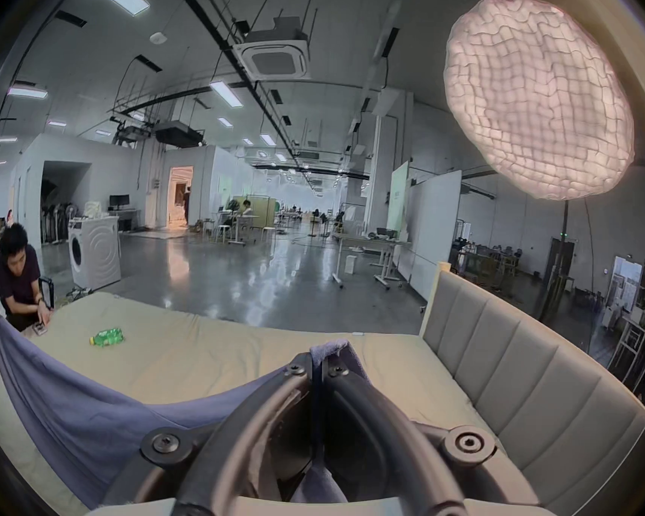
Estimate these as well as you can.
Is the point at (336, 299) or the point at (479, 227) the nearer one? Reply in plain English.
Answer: The closer one is the point at (336, 299).
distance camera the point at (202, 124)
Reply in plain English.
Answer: That's 5.71 m.
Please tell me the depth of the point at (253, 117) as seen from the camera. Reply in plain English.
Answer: It's about 5.96 m away.
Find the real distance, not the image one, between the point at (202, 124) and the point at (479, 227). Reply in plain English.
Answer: My estimate is 11.03 m.
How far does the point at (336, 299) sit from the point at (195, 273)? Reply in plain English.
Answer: I'd say 2.16 m.
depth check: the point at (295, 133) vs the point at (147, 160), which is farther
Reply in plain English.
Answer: The point at (295, 133), by depth.
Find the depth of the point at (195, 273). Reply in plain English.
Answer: It's roughly 2.91 m from the lens.
